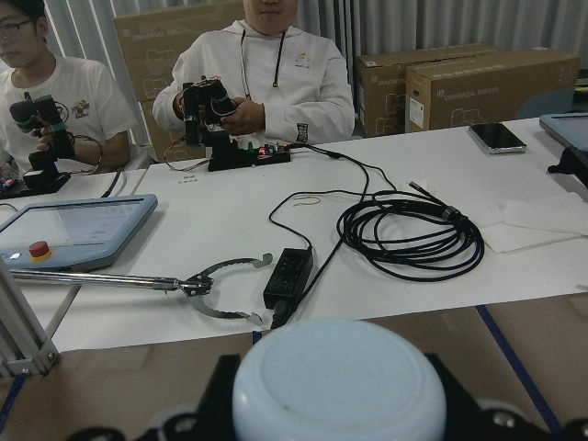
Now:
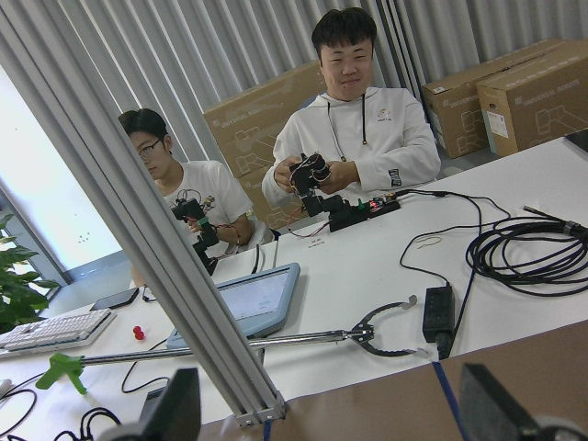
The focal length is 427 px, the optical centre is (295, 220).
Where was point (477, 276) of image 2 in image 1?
[343, 245]
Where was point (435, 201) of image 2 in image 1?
[328, 162]
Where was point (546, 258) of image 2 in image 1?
[417, 239]
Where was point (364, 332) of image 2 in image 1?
[200, 284]
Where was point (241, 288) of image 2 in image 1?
[78, 211]
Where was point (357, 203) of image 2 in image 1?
[247, 147]
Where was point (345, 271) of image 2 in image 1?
[208, 215]
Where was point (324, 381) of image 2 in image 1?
[135, 335]
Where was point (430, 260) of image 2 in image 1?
[301, 220]
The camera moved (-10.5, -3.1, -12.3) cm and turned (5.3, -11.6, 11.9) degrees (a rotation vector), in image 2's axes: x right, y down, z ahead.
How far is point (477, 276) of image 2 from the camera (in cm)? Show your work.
Same point in image 1: (343, 245)
Lens distortion: small
With the camera's turn undone = (343, 245) rotated by (-5.3, 11.6, -11.9) degrees = (443, 267)
Parallax in x = 443 − 477 = -34 px
Pixels from centre = 443 − 295 = 148 px
Depth = (focal length × move right − pixels from centre × move ahead) ÷ parallax = (427 × (-10.5) − 148 × (-12.3)) ÷ (-34) = (-4483.5 − (-1820.4)) ÷ (-34) = -2663.1 ÷ (-34) = 78.3 cm
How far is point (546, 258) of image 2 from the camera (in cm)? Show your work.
Same point in image 1: (417, 239)
Lens distortion: small
With the camera's turn undone = (417, 239) rotated by (-5.3, 11.6, -11.9) degrees = (524, 244)
Parallax in x = 524 − 546 = -22 px
Pixels from centre = 524 − 295 = 229 px
Depth = (focal length × move right − pixels from centre × move ahead) ÷ parallax = (427 × (-10.5) − 229 × (-12.3)) ÷ (-22) = (-4483.5 − (-2816.7)) ÷ (-22) = -1666.8 ÷ (-22) = 75.8 cm
